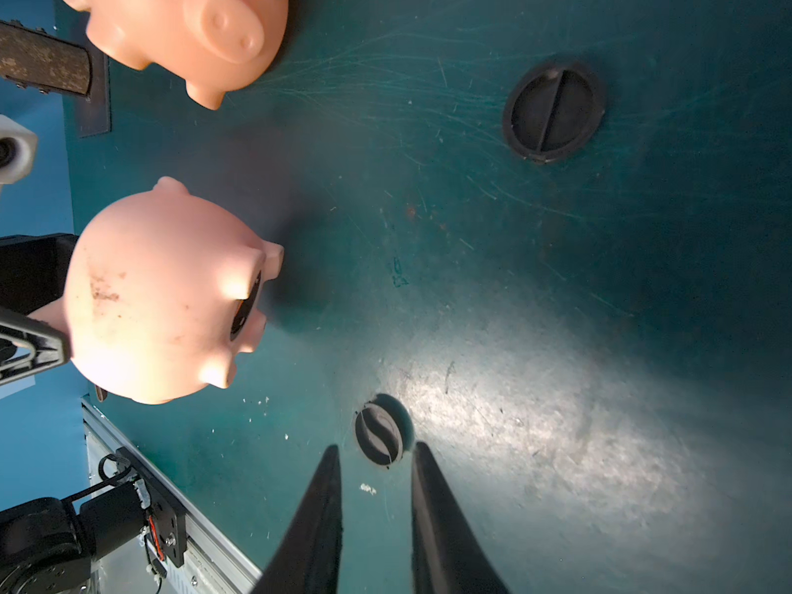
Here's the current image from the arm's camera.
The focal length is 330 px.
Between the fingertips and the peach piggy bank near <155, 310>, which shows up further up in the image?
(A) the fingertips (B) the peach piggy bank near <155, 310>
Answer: B
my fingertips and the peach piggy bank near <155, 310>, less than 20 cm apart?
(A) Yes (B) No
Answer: A
